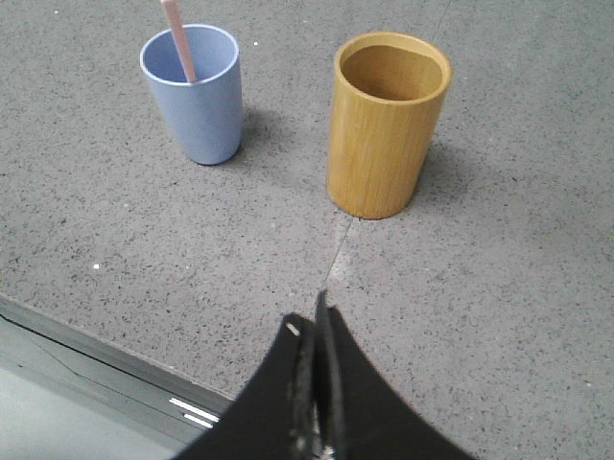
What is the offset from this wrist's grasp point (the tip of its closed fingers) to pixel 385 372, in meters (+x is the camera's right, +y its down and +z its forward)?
(0.055, 0.078, 0.222)

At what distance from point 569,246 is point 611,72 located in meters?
0.263

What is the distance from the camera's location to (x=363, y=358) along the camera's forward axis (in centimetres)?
8.9

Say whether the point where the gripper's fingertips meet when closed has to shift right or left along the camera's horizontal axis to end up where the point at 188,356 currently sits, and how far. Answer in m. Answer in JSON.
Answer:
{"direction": "left", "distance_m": 0.087}

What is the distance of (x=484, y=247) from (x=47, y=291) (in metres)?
0.355

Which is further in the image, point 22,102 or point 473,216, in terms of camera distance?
point 22,102

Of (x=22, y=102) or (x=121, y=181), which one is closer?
(x=121, y=181)

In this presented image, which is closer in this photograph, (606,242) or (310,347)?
(310,347)

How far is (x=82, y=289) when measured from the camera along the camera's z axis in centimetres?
37.6

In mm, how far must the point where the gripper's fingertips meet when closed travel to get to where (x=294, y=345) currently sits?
24

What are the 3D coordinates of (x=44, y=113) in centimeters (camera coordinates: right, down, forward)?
(-26.9, -10.9, 49.4)

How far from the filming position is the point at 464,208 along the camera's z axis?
1.387 ft

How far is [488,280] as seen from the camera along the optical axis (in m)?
0.381

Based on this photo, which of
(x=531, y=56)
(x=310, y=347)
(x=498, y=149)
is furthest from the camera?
(x=531, y=56)

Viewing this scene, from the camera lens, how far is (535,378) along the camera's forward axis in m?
0.336

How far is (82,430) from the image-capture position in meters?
1.069

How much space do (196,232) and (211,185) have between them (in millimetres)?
53

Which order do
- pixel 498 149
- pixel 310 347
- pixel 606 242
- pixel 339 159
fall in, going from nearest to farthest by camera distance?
pixel 310 347, pixel 339 159, pixel 606 242, pixel 498 149

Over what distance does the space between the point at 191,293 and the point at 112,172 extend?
0.155 meters

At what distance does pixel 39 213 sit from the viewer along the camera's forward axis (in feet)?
1.377

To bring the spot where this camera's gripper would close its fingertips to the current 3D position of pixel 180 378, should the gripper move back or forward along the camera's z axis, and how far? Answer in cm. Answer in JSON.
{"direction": "forward", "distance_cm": 22.1}

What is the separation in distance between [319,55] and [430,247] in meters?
0.280

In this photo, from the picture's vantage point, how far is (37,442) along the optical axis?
1056 millimetres

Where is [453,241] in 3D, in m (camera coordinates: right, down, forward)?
(0.127, 0.020, 0.402)

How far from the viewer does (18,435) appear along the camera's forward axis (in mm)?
1063

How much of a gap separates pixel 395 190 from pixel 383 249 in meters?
0.051

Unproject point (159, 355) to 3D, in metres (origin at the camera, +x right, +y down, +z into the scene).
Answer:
(-0.105, 0.099, 0.345)
